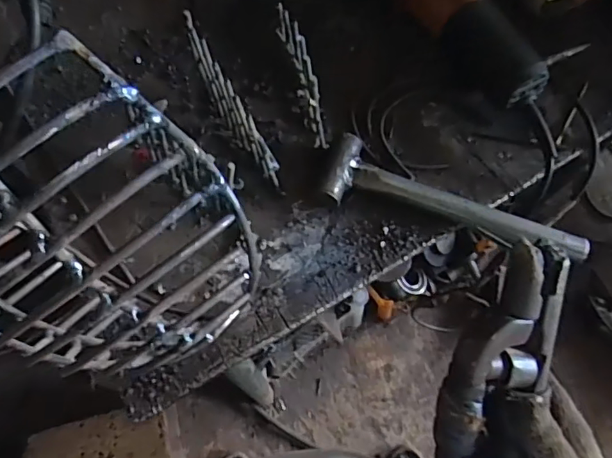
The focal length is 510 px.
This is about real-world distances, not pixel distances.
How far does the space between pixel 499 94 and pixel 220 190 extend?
13.83 inches

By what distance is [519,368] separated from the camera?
0.354m

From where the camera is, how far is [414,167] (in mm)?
505

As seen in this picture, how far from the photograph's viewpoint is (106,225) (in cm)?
47.6

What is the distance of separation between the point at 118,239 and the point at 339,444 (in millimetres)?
933

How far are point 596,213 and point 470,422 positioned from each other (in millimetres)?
1289

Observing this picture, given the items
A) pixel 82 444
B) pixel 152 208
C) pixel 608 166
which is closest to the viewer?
pixel 152 208

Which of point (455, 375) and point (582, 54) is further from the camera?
point (582, 54)

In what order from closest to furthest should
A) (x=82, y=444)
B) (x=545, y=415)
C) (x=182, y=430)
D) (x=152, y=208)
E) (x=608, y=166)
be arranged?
(x=545, y=415) → (x=152, y=208) → (x=82, y=444) → (x=182, y=430) → (x=608, y=166)

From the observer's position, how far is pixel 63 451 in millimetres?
1110

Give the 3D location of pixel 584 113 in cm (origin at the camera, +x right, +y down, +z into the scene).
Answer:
(28.4, -11.9, 51.2)

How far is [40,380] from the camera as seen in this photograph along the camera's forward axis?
1304mm

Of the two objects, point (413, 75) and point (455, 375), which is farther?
point (413, 75)

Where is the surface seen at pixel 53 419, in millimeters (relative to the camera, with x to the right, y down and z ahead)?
(-624, 466, 1287)

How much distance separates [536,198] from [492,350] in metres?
0.956

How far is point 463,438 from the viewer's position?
350 mm

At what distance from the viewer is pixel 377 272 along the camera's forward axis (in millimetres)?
457

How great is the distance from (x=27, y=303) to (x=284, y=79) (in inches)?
13.08

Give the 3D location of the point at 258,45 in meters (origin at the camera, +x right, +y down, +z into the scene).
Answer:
(-0.055, -0.212, 0.566)

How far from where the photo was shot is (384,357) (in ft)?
4.235

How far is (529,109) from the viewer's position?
1.586 feet

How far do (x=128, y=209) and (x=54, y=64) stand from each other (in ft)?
0.668

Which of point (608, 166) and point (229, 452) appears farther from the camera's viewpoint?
point (608, 166)
